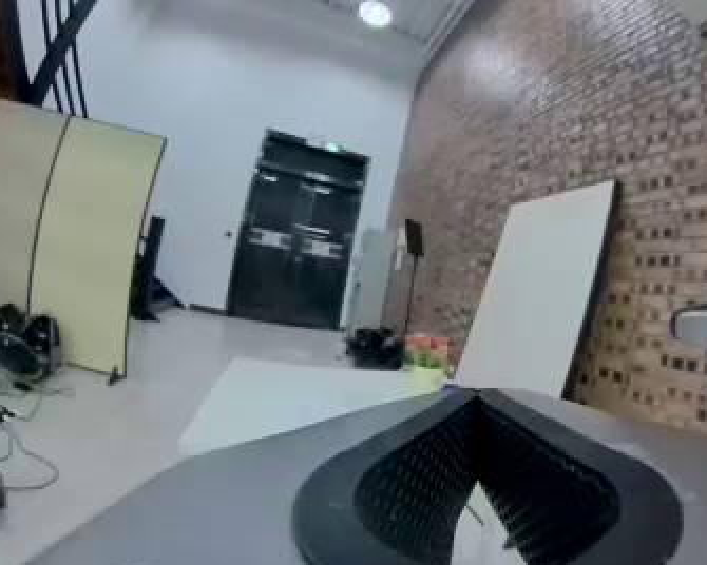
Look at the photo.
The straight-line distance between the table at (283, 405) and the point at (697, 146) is 1.79 meters.
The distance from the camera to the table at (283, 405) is 0.88 meters.
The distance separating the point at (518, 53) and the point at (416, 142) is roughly 2.84 meters.
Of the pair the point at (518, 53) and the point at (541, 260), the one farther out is the point at (518, 53).
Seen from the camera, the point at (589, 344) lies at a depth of 1.29 meters.
